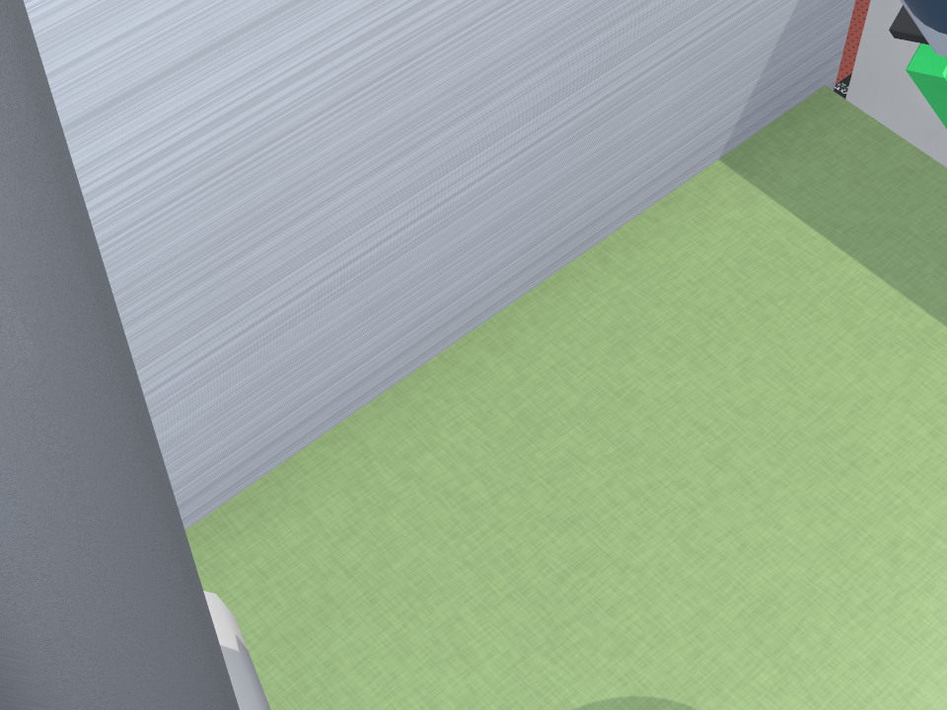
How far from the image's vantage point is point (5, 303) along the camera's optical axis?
0.341m

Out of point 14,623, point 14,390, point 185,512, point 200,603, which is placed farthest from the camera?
point 185,512

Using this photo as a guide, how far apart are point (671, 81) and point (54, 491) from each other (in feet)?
1.953

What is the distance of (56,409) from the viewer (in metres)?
0.374

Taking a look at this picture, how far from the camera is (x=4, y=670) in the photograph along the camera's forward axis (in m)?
0.453

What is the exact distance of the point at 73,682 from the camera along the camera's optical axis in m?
0.461

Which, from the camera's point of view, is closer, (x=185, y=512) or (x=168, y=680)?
(x=168, y=680)

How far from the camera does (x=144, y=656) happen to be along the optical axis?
18.53 inches

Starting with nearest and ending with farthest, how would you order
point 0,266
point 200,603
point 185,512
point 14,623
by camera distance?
point 0,266 < point 14,623 < point 200,603 < point 185,512

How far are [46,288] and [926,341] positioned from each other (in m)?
0.679

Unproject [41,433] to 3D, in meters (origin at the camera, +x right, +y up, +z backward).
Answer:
(-0.099, -0.018, -0.376)

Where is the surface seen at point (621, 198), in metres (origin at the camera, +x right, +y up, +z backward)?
(0.087, 0.092, -0.964)

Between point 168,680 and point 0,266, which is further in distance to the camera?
point 168,680

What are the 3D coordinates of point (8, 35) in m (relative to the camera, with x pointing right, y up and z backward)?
(-0.088, 0.061, -0.311)

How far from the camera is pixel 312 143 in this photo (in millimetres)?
727

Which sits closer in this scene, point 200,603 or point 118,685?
point 118,685

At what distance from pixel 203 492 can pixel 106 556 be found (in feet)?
1.380

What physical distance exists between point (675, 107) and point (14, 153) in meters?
0.659

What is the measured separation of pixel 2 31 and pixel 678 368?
0.650 m

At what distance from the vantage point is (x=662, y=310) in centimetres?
94.6

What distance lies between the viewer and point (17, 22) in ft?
1.040

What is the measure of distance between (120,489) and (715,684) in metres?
0.456

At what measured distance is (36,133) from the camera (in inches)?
12.95
